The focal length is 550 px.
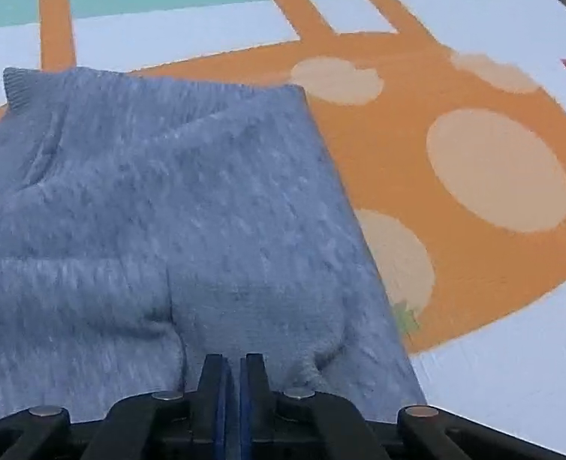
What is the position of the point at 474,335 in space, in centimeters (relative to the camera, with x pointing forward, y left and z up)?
(19.8, -7.1, -3.9)

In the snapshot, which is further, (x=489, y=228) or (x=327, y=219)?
(x=489, y=228)

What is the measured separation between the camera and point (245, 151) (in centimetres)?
21.7

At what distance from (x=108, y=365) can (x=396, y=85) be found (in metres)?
0.210

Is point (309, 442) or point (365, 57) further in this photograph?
point (365, 57)

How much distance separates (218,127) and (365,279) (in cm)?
8.6

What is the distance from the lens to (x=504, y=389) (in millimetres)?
186

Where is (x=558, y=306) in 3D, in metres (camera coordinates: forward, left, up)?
(0.207, -0.112, -0.031)

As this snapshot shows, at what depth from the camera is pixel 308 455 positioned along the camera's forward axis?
3.45 inches

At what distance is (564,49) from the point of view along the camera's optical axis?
1.107 ft

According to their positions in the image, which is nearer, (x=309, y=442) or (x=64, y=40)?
(x=309, y=442)

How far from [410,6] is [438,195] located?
18.4 cm

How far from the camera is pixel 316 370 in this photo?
0.149 meters

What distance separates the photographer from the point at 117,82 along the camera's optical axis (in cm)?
23.8

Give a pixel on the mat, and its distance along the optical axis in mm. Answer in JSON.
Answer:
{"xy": [508, 154], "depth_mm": 257}

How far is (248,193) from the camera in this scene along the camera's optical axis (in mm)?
206

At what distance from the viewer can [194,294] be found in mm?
157
